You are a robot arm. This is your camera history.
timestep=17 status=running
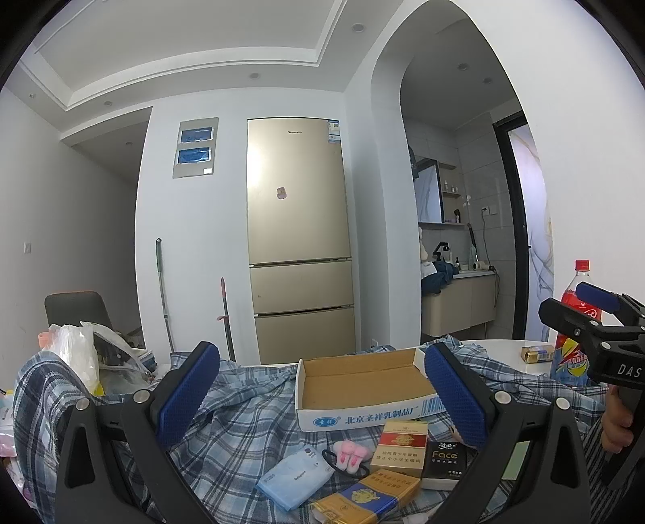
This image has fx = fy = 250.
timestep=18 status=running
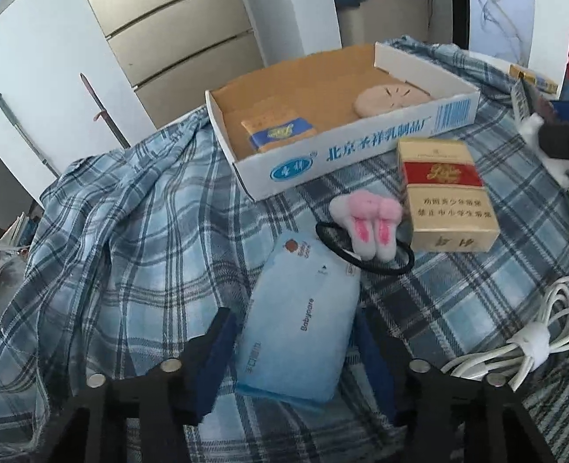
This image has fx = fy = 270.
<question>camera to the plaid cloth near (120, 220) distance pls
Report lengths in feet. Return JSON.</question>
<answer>{"estimate_ft": 0.7}</answer>
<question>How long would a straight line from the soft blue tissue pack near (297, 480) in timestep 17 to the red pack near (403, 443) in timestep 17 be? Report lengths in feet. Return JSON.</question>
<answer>{"estimate_ft": 0.4}</answer>
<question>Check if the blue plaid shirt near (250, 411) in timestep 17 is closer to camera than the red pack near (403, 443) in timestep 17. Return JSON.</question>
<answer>{"estimate": false}</answer>
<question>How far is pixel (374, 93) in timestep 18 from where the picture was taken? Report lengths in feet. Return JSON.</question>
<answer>{"estimate_ft": 0.8}</answer>
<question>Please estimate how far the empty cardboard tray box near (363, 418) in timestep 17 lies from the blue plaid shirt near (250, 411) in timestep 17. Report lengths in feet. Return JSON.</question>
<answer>{"estimate_ft": 0.6}</answer>
